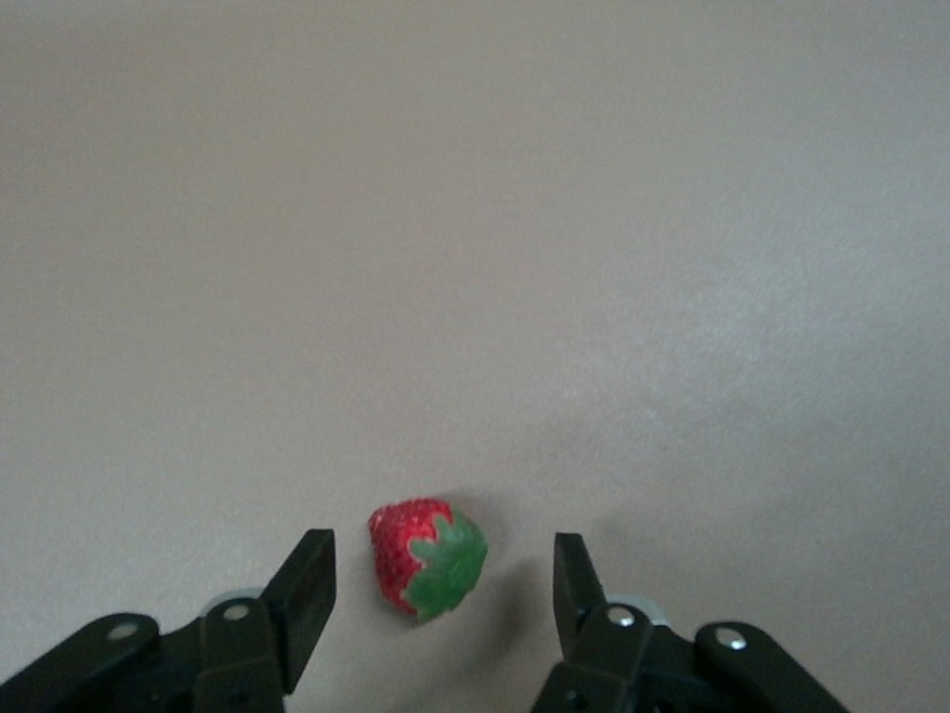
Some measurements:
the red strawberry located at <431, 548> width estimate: 31 mm
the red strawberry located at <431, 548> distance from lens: 151 mm
